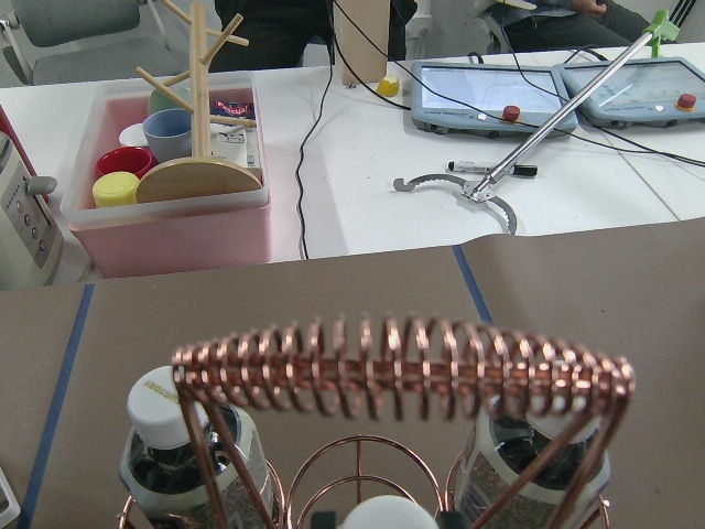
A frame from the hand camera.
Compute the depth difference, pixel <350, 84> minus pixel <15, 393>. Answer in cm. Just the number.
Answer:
60.9
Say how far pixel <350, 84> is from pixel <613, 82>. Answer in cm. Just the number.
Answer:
52.7
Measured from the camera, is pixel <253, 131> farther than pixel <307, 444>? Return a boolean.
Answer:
true
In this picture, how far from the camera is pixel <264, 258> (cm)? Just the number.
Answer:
70.2
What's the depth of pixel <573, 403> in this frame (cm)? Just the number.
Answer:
10.0
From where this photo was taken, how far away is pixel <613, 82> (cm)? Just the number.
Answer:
102.4
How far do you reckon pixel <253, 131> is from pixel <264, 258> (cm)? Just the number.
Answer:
19.2
